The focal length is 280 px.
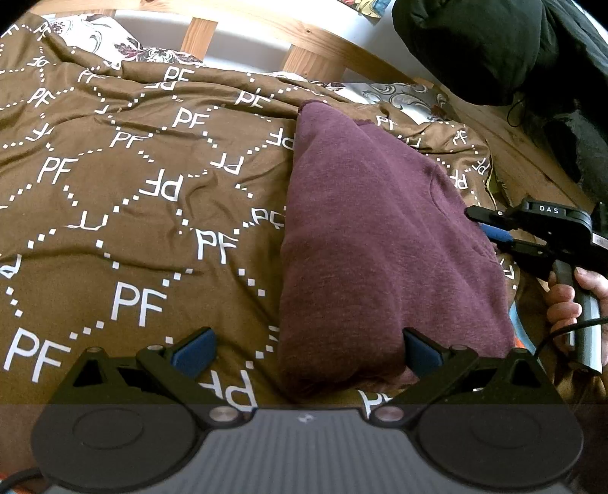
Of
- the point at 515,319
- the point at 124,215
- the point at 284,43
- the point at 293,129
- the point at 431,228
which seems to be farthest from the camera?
the point at 284,43

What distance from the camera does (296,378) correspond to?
128 mm

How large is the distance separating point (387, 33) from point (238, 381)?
680 mm

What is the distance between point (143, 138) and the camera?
199 mm

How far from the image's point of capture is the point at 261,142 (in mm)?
254

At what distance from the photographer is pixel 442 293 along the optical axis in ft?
0.504

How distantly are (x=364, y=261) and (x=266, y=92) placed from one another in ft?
0.735

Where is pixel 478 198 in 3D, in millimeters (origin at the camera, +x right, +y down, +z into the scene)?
(220, -82, 310)

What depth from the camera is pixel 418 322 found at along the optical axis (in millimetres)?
142

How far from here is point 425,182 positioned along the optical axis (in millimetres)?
248

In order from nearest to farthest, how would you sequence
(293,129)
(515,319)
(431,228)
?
(431,228)
(515,319)
(293,129)

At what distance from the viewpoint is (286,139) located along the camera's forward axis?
26.9 cm

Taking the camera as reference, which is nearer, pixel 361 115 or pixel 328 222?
pixel 328 222

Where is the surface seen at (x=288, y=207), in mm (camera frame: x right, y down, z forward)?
(-12, -36, 183)

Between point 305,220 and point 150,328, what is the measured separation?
0.106 metres

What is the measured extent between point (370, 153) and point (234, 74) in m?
0.172

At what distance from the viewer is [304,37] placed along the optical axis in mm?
375

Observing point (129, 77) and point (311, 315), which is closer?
point (311, 315)

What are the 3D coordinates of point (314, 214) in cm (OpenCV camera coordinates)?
(0.4, -2.8, 16.4)

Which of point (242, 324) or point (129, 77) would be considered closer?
point (242, 324)

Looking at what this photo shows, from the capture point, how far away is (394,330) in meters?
0.125

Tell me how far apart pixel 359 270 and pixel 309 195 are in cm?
6.6

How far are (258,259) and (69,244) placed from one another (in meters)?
0.127
